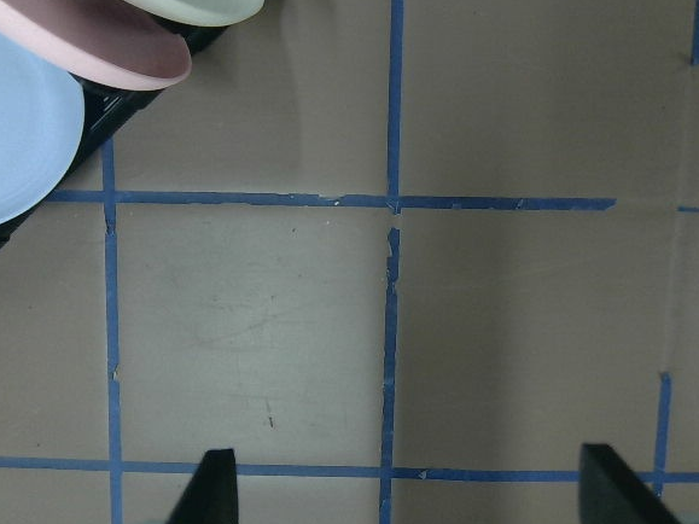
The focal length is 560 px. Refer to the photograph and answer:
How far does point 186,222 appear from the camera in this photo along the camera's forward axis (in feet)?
1.57

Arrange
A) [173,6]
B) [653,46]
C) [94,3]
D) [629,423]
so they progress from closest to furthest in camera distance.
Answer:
1. [173,6]
2. [94,3]
3. [653,46]
4. [629,423]

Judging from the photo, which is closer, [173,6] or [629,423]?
[173,6]

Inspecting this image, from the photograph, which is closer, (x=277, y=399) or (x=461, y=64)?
(x=461, y=64)

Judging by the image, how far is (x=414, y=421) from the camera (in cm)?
49.2

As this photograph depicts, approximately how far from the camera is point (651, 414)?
485 millimetres

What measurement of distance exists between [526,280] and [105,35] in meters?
0.37

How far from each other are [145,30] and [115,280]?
207 mm

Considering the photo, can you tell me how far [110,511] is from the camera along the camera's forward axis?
0.51 meters

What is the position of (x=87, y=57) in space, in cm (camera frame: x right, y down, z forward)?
(-14.5, -11.3, 31.1)

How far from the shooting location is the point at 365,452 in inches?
19.55

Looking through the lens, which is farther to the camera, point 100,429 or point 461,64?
point 100,429

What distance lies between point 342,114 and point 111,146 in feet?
0.64

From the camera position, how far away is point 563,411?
487 mm

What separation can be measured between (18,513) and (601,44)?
65.1cm

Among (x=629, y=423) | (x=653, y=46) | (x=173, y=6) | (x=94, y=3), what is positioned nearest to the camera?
(x=173, y=6)

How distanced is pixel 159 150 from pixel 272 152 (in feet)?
0.31

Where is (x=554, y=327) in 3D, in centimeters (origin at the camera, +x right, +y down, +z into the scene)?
(17.6, 5.7, 47.9)

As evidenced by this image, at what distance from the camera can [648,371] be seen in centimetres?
48.0

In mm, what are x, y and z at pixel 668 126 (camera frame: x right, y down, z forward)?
(263, -112, 456)

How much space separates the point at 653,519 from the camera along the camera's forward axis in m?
0.11

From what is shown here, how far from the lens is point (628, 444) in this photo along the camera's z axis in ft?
1.60

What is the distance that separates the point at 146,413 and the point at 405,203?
11.49 inches
